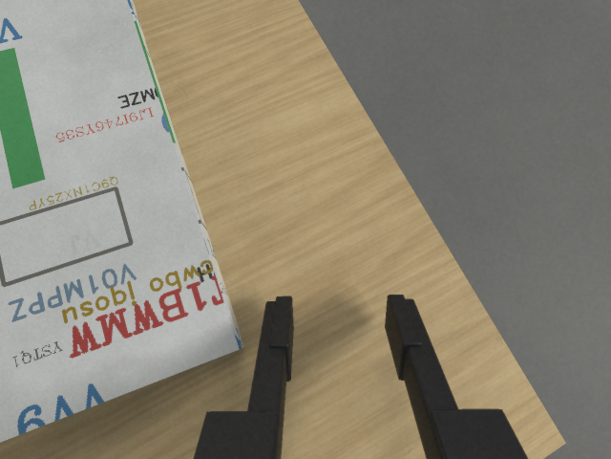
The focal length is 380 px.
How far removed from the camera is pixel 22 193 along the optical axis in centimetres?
15.6

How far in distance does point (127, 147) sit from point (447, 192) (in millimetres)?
151

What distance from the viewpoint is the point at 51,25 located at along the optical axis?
17.7 cm

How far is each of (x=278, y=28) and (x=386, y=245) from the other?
0.428 feet

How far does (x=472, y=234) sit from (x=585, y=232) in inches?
2.33

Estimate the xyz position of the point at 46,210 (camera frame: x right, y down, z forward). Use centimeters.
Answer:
(-10.7, -0.8, 15.5)

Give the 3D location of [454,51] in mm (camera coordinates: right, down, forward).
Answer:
(83, -99, 209)

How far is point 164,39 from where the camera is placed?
19.7 cm

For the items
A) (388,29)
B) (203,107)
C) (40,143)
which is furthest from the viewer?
(388,29)

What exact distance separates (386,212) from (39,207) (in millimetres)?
151

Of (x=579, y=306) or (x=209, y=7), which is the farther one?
(x=209, y=7)

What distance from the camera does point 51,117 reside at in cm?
16.5

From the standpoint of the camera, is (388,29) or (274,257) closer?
(274,257)

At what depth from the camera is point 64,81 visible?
0.558 feet

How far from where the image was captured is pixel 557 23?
0.220 meters

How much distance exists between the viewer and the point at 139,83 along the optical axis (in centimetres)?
17.3

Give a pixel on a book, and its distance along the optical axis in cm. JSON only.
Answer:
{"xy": [94, 219], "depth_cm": 15.6}

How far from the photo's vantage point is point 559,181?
0.194 m
